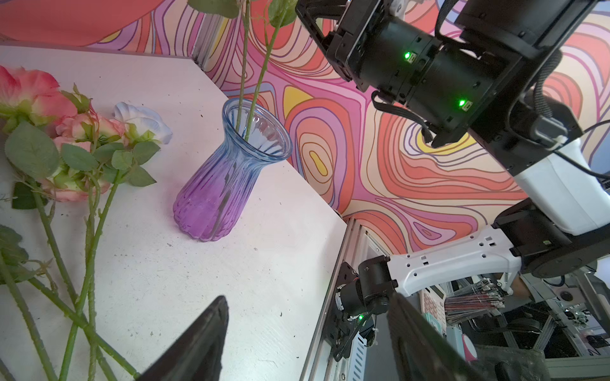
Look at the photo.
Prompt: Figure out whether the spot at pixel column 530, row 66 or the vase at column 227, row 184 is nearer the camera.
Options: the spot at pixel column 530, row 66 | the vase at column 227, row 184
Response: the spot at pixel column 530, row 66

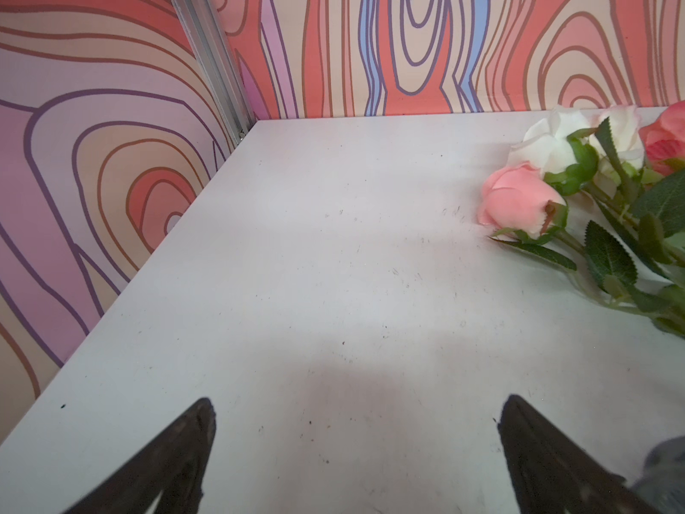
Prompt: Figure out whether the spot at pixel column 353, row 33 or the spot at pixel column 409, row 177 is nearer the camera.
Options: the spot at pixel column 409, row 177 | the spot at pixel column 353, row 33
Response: the spot at pixel column 409, row 177

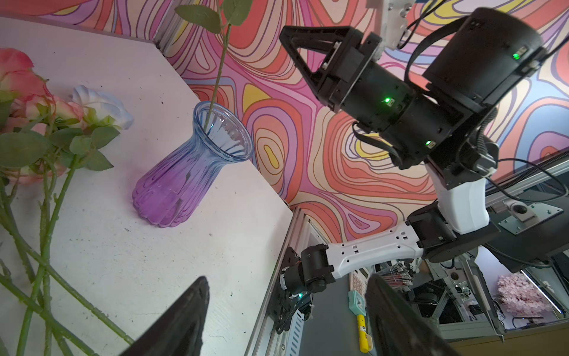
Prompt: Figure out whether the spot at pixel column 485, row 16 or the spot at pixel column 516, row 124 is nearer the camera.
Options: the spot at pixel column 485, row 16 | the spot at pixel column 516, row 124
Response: the spot at pixel column 485, row 16

